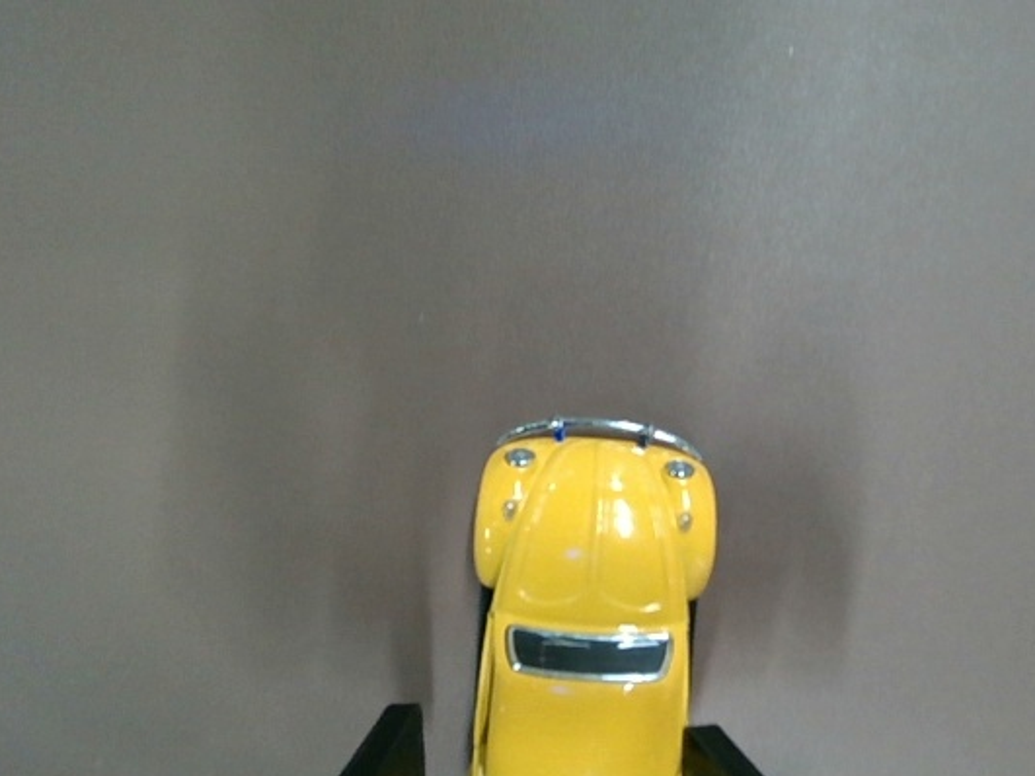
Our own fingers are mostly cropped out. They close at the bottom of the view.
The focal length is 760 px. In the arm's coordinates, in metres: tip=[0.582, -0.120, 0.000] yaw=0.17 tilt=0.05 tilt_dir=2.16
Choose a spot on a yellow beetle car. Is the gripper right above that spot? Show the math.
Yellow beetle car: at (595, 507)
Going straight down, the gripper lands at: (561, 745)
Error right in the picture ≈ 0.009 m
Error up in the picture ≈ 0.054 m
Picture right, in the arm's axes = (cos(yaw), sin(yaw)) = (cos(0.17), sin(0.17)) = (0.986, 0.169)
Picture up, in the arm's axes = (-sin(yaw), cos(yaw)) = (-0.169, 0.986)
Move = error right * picture right + error up * picture up = 0.009 * (0.986, 0.169) + 0.054 * (-0.169, 0.986) = (0.000, 0.055) m
Target = tip + move = (0.582, -0.120) + (0.000, 0.055) = (0.582, -0.065) m
Distance to move = sqrt(0.000^2 + 0.055^2) = 0.055 m
Lined up (within 0.02 m)? 0.055 >= 0.02, so no
